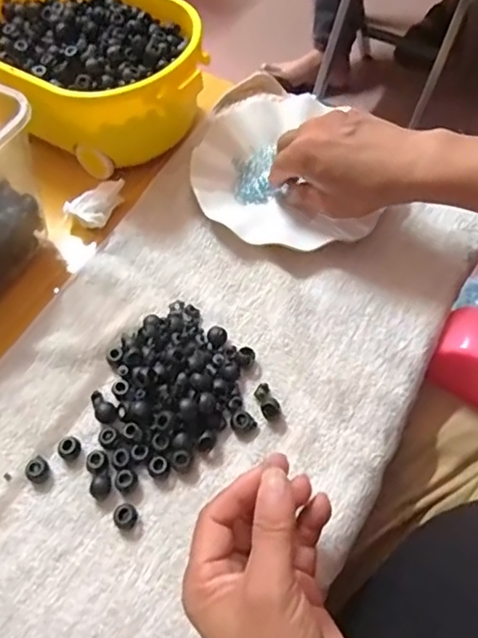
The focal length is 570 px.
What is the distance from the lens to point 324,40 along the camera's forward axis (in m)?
1.287

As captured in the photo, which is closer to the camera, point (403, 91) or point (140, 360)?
point (140, 360)

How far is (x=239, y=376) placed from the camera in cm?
43.1

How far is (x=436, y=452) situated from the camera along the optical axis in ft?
1.458

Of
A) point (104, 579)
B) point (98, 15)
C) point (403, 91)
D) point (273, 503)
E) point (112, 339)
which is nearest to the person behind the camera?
point (273, 503)

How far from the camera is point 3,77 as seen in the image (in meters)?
0.476

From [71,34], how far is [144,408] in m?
0.376

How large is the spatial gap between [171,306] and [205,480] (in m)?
0.142

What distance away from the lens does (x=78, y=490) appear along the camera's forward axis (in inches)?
15.60

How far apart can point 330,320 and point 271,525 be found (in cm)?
19.6

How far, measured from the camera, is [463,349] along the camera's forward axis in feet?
1.465

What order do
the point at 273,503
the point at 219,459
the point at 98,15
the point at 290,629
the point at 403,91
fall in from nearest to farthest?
1. the point at 290,629
2. the point at 273,503
3. the point at 219,459
4. the point at 98,15
5. the point at 403,91

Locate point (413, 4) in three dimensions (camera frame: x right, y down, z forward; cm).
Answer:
(42.8, -76.9, 135.5)

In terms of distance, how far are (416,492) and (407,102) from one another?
1155mm

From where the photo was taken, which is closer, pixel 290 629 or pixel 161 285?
pixel 290 629

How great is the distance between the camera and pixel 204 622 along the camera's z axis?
0.995ft

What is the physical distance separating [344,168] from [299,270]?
96mm

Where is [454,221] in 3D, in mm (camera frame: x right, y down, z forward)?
(184, -84, 483)

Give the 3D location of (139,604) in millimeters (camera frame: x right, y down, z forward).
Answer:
(-61, 175, 358)

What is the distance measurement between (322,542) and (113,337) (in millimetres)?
214

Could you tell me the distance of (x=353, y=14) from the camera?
4.360 feet

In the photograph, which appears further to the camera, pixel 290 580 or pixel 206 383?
pixel 206 383

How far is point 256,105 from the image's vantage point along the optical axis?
561 millimetres
